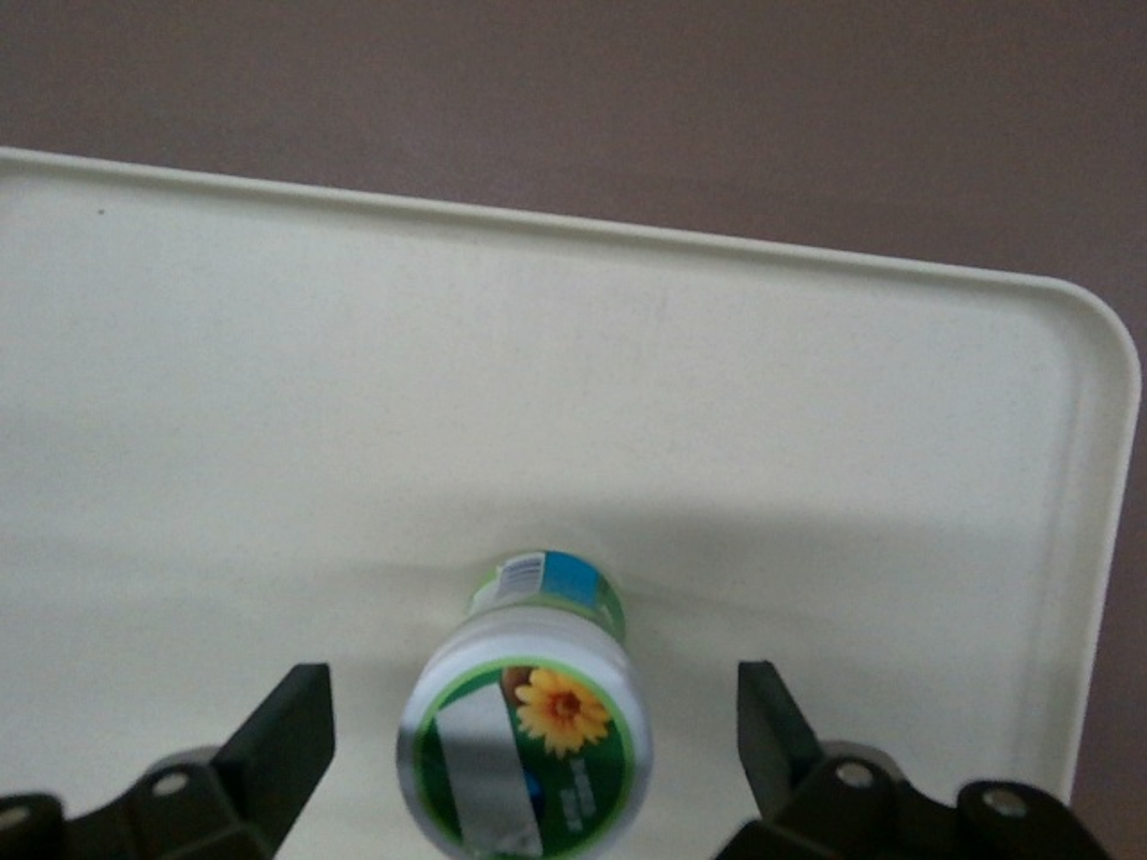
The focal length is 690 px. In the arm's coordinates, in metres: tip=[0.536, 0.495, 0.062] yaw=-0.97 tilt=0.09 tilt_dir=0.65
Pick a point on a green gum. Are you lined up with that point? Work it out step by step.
Green gum: at (527, 735)
Going straight down, the gripper lands at: (538, 668)
Error right in the image ≈ -0.001 m
Error up in the image ≈ -0.010 m
Image right, in the arm's axes = (cos(yaw), sin(yaw)) = (cos(-0.97), sin(-0.97)) = (0.565, -0.825)
Image up, in the arm's axes = (-sin(yaw), cos(yaw)) = (0.825, 0.565)
Move = error right × image right + error up × image up = -0.001 × (0.565, -0.825) + (-0.010) × (0.825, 0.565) = (-0.009, -0.005) m
Goal = tip + move = (0.536, 0.495) + (-0.009, -0.005) = (0.527, 0.490) m
Length of the move = √((-0.009)² + (-0.005)²) = 0.010 m
Lined up (within 0.02 m)? 0.010 < 0.02, so yes
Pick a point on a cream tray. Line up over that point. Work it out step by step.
Cream tray: at (807, 448)
Going straight down, the gripper lands at: (538, 668)
Error right in the image ≈ 0.084 m
Error up in the image ≈ 0.043 m
Image right, in the arm's axes = (cos(yaw), sin(yaw)) = (cos(-0.97), sin(-0.97)) = (0.565, -0.825)
Image up, in the arm's axes = (-sin(yaw), cos(yaw)) = (0.825, 0.565)
Move = error right × image right + error up × image up = 0.084 × (0.565, -0.825) + 0.043 × (0.825, 0.565) = (0.083, -0.045) m
Goal = tip + move = (0.536, 0.495) + (0.083, -0.045) = (0.619, 0.450) m
Length of the move = √(0.083² + (-0.045)²) = 0.094 m
Lined up before the move (within 0.02 m)? 0.094 ≥ 0.02, so no
